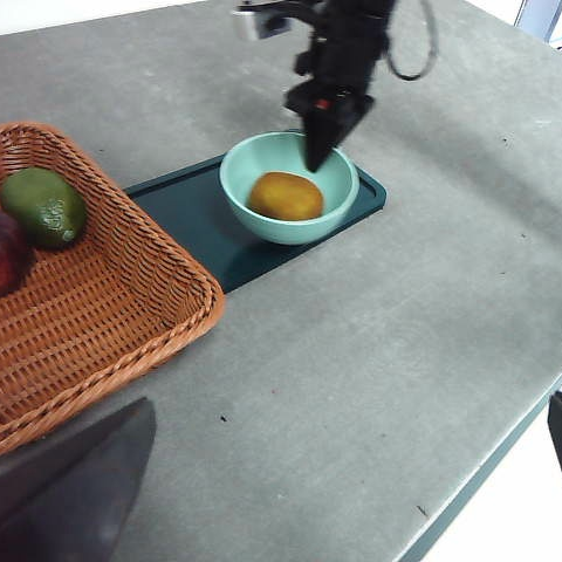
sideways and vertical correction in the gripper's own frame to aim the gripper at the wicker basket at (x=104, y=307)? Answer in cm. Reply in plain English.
It's 20.4 cm to the left and 10.1 cm down in the gripper's frame.

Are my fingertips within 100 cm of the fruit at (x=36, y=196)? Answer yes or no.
yes

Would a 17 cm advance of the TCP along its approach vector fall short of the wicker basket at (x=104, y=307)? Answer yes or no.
yes

